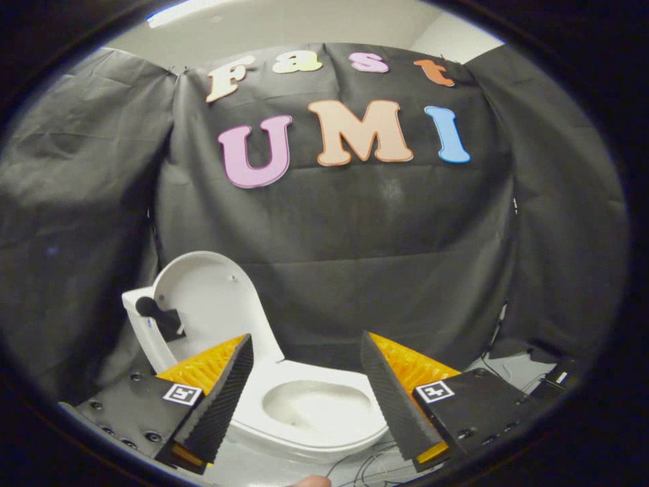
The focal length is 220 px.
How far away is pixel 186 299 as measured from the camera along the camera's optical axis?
411mm

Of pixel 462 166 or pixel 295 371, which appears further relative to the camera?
pixel 462 166

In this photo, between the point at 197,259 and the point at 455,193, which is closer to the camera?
the point at 197,259

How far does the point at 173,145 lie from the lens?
752 mm

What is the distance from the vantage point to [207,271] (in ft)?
1.58

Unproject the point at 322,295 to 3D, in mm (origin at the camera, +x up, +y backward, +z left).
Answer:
(-209, -761, 5)

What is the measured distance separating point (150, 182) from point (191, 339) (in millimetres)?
787

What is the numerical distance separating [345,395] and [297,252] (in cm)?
53.8

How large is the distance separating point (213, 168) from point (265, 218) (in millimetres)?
335

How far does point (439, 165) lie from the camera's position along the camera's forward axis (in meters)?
0.71

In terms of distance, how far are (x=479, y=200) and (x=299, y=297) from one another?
33.14 inches

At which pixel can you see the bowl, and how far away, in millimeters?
(316,406), 414 millimeters

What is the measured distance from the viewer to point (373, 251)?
75.6cm

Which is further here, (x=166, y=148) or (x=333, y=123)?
(x=166, y=148)

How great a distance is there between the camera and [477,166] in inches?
27.70

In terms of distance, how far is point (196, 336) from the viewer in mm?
409

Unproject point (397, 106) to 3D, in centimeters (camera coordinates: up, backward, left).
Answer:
(60.9, -66.6, -28.9)

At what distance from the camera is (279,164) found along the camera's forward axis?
72.8 cm
